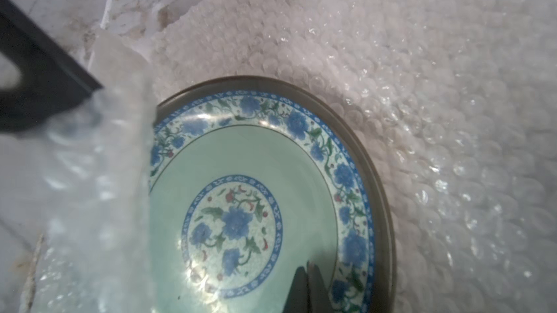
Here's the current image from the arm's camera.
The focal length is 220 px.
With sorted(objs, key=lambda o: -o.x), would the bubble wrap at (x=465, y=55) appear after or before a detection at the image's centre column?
Before.
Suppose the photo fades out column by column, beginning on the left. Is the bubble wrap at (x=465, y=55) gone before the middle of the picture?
No.
